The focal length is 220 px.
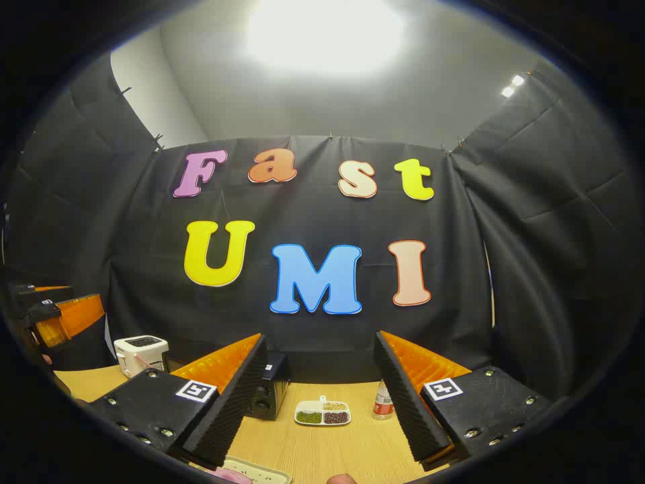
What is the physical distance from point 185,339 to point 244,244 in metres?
0.496

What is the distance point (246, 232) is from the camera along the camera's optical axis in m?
0.777

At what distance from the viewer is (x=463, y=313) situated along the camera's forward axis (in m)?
0.706

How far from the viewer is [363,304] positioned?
719mm

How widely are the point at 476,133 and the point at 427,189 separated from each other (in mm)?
518

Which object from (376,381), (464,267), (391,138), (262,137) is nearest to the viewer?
(376,381)

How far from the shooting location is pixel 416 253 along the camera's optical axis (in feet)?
2.620

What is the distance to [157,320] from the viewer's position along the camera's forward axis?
2.065 ft

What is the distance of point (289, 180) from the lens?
0.872 meters

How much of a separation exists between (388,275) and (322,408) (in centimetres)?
56.3

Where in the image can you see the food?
[236,474]

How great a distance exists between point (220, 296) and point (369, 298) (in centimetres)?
53.7

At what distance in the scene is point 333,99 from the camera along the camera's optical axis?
189.4cm

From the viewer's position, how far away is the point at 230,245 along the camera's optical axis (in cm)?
75.4

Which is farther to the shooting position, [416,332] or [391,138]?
[391,138]

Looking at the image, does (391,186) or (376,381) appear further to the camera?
(391,186)

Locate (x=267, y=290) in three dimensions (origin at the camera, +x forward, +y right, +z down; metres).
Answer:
(0.711, -0.192, 0.189)

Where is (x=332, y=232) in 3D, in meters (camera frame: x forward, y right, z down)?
(0.799, 0.036, -0.041)
